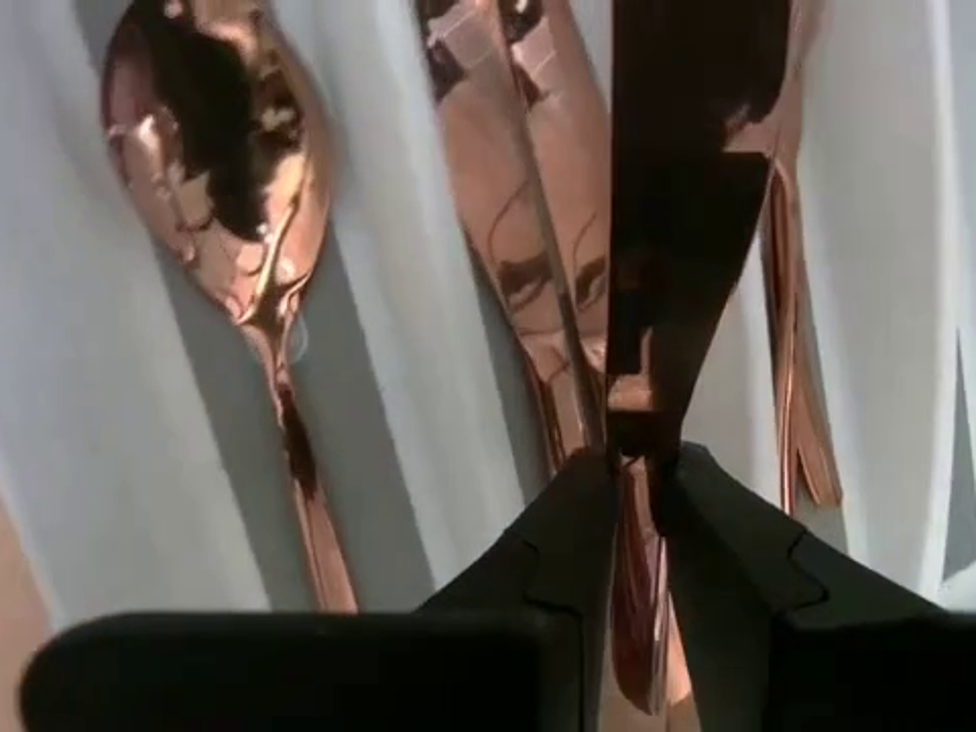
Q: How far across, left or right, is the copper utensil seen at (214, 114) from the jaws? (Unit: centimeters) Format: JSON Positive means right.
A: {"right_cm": -6.8}
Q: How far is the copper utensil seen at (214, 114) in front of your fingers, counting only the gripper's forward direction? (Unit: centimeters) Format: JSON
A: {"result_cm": 1.5}
